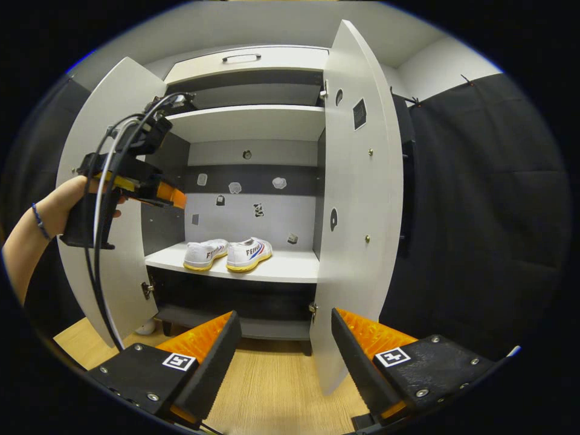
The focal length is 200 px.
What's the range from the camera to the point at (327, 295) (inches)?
12.4 inches.
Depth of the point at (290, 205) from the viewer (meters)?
0.694 meters.
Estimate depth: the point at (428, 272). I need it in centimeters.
80.8 centimeters.
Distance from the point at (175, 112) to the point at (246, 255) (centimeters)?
60.2 centimeters.
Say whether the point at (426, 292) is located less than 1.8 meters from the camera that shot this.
Yes.
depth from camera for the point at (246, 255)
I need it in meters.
0.429 meters.
